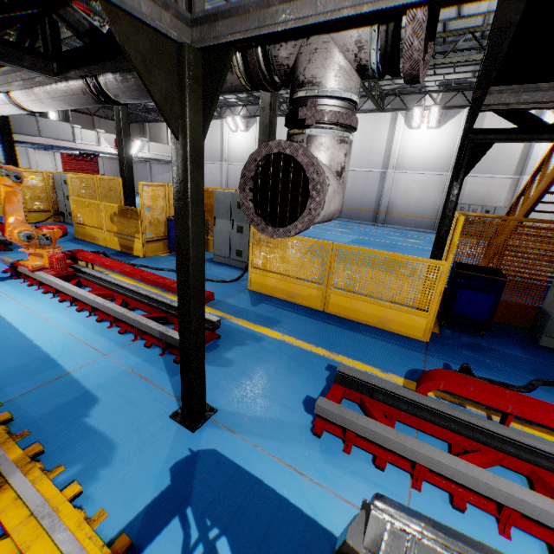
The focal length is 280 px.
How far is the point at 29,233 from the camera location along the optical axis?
5637mm

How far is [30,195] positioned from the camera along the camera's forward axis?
12195mm

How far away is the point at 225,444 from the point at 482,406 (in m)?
2.77

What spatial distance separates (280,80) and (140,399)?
353 cm

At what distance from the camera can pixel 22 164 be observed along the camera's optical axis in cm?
2678

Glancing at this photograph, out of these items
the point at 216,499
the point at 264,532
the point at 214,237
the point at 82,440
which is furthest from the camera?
the point at 214,237

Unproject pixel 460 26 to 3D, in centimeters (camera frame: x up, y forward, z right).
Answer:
(1027, 1135, 754)

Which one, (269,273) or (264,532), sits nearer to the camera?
(264,532)

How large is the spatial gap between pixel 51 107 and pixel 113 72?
1746 millimetres

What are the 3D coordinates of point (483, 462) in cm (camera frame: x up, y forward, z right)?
(-176, 263, 196)

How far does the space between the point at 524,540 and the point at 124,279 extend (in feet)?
25.1

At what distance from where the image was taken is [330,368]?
409 centimetres

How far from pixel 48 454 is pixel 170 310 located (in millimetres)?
2493

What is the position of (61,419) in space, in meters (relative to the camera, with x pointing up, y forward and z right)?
(-1.50, 2.91, -2.27)

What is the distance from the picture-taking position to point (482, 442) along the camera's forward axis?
8.93 feet

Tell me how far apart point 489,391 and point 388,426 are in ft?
3.71

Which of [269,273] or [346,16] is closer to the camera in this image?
[346,16]

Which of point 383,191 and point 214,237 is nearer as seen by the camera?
point 214,237

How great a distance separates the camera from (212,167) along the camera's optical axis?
95.1 ft

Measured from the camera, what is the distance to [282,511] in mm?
2260

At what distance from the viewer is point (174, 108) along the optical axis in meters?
2.04

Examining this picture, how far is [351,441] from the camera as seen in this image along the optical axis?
2.81 m

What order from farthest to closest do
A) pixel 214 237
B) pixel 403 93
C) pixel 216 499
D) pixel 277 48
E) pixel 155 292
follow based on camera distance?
pixel 403 93 > pixel 214 237 > pixel 155 292 > pixel 216 499 > pixel 277 48
